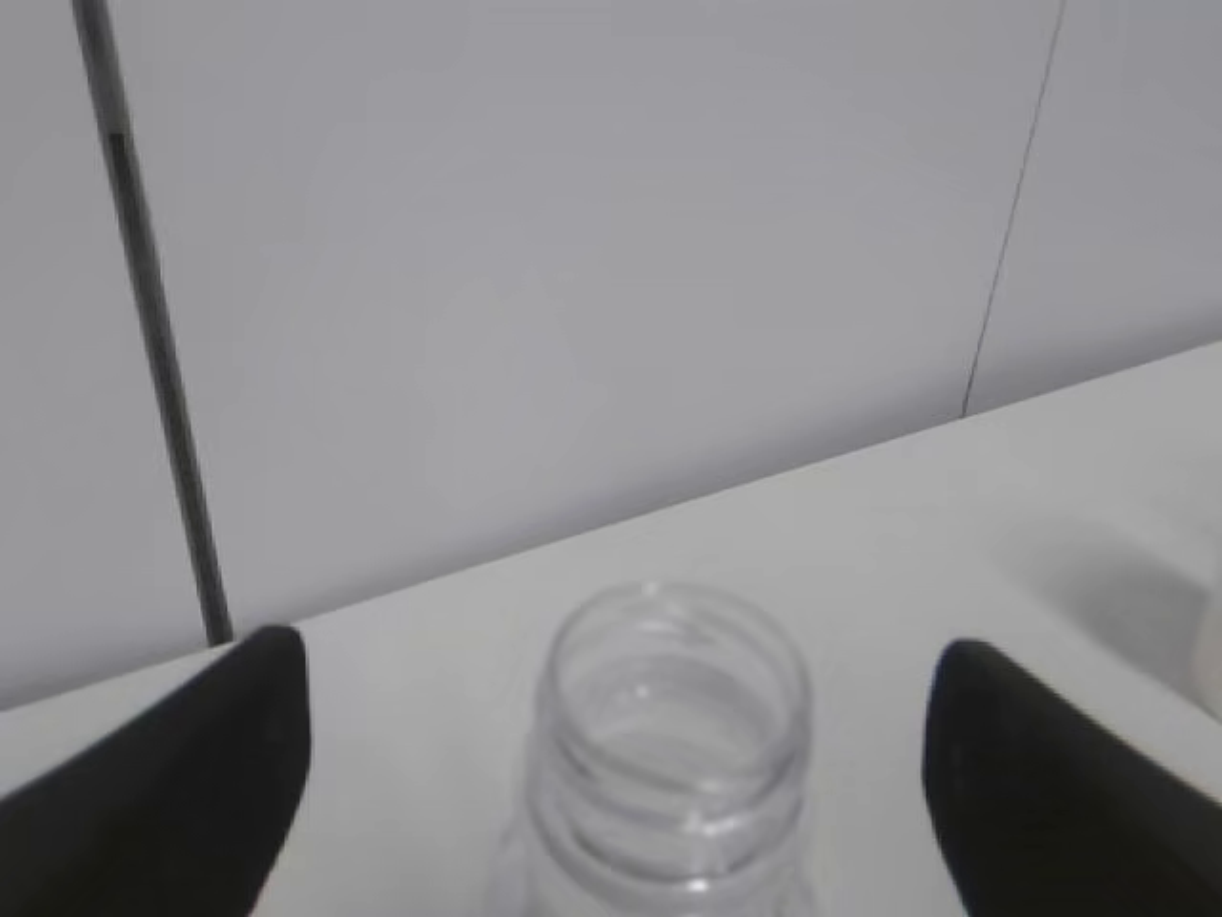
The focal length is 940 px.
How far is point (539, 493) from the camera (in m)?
0.402
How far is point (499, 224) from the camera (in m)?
0.330
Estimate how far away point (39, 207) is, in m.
0.258
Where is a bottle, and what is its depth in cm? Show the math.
Location: (669, 746)
Edges: (527, 749), (808, 749)
Apparent span = 808 − 527 = 281 px
True span ≈ 9.1 cm
Distance from the camera = focal length × true span / apparent span = 940 × 9.1 / 281 = 30.4 cm
